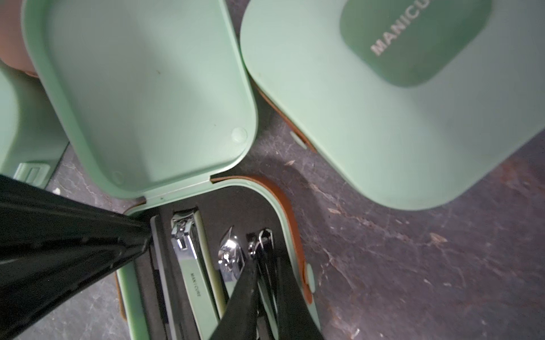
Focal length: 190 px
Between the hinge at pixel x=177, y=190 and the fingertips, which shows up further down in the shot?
In the shot, the fingertips appear further down.
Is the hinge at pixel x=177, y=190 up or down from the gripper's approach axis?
It's up.
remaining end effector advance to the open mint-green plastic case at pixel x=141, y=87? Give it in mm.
43 millimetres ahead.
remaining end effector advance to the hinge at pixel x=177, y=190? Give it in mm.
27 millimetres ahead.
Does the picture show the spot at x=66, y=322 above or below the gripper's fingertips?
The spot at x=66, y=322 appears below the gripper's fingertips in the picture.
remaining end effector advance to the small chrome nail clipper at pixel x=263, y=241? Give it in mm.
11 millimetres ahead.
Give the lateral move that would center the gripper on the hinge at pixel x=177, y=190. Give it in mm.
52 millimetres left, approximately.
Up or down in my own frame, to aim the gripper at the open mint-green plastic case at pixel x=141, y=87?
Move the gripper up.
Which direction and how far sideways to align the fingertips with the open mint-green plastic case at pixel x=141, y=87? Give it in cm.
Looks like 6.8 centimetres left.
